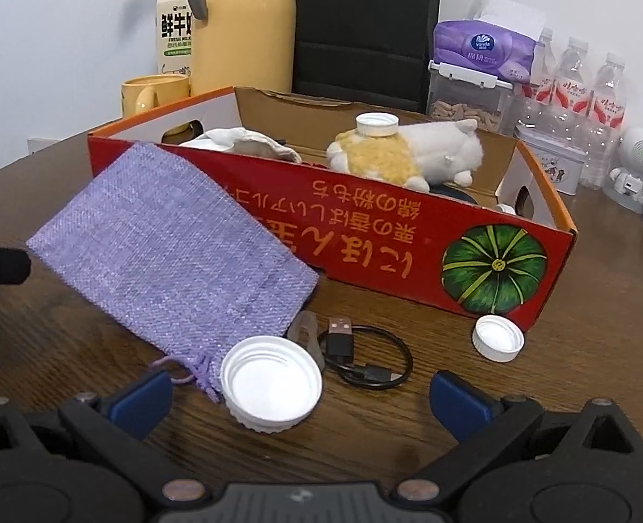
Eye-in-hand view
distance from camera to the spot at pixel (523, 274): 20.0cm.
the spot at pixel (220, 200) camera distance: 21.4cm.
distance camera to the spot at pixel (187, 134): 36.3cm.
depth of the spot at pixel (7, 423): 6.1cm.
